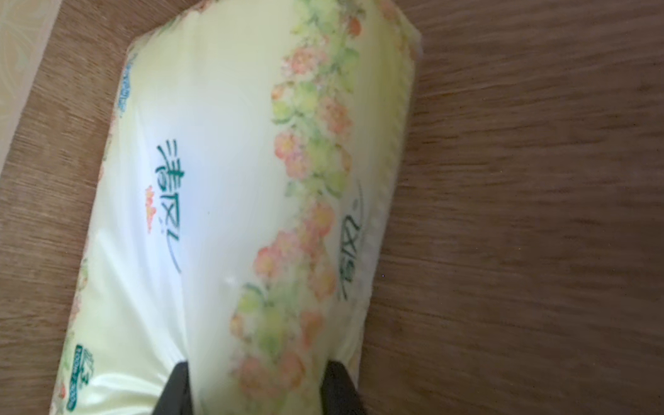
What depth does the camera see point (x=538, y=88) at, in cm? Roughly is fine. 12
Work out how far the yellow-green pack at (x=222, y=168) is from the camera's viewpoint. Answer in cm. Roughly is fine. 9
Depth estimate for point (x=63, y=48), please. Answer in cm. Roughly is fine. 12
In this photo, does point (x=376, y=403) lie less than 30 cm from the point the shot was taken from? yes
